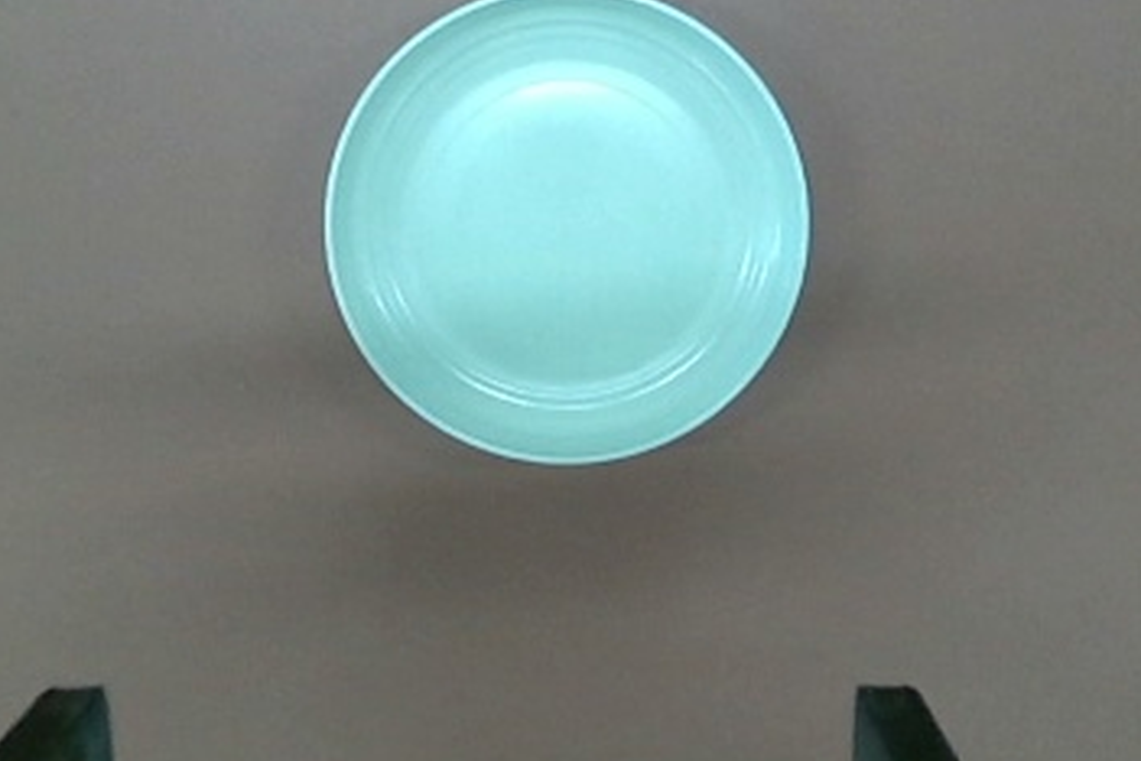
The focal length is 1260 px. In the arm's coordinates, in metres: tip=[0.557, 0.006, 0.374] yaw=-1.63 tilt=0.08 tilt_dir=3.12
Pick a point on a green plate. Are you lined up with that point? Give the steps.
Green plate: at (563, 229)
Going straight down, the gripper lands at: (539, 239)
Error right in the picture ≈ 0.011 m
Error up in the picture ≈ 0.005 m
Picture right, in the arm's axes = (cos(yaw), sin(yaw)) = (cos(-1.63), sin(-1.63)) = (-0.059, -0.998)
Picture up, in the arm's axes = (-sin(yaw), cos(yaw)) = (0.998, -0.059)
Move = error right × picture right + error up × picture up = 0.011 × (-0.059, -0.998) + 0.005 × (0.998, -0.059) = (0.004, -0.011) m
Goal = tip + move = (0.557, 0.006) + (0.004, -0.011) = (0.561, -0.005) m
Distance to move = √(0.004² + (-0.011)²) = 0.012 m
Lined up (within 0.02 m)? 0.012 < 0.02, so yes
